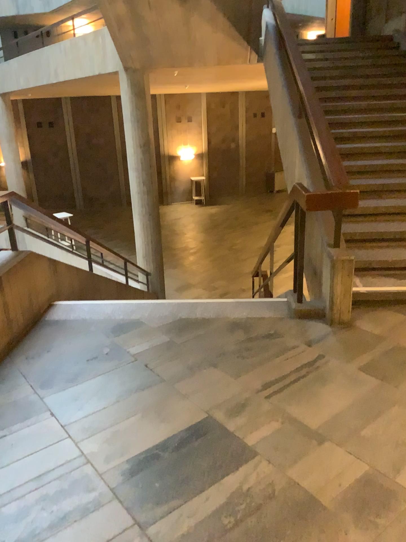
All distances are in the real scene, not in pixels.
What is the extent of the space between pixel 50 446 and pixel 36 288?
5.16ft

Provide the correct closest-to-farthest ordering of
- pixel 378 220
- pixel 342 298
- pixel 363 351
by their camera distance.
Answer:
1. pixel 363 351
2. pixel 342 298
3. pixel 378 220

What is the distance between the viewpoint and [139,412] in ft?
7.51

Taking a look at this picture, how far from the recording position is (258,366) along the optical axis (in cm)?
268

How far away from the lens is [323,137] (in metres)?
3.46

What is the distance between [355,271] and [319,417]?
5.84 feet

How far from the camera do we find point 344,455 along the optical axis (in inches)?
77.5

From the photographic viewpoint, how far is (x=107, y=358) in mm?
2822

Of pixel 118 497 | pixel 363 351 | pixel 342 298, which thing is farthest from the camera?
pixel 342 298

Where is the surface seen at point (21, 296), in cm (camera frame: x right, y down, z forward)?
(-126, 22, 314)

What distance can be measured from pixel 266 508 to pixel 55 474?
2.95ft

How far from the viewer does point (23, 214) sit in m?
3.53

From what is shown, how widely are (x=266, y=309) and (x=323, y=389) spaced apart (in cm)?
105

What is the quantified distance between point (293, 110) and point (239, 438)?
119 inches

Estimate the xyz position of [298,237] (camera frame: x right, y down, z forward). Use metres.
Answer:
(0.68, -0.20, 3.17)

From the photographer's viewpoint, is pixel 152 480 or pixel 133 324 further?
pixel 133 324

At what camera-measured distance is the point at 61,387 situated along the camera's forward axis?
99.2 inches

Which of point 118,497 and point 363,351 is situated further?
point 363,351

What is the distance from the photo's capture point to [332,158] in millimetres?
3242

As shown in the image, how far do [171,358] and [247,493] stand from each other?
1.13 meters

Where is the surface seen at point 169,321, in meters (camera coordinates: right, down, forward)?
(-0.24, 0.42, 3.29)

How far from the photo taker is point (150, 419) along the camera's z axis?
2.24m
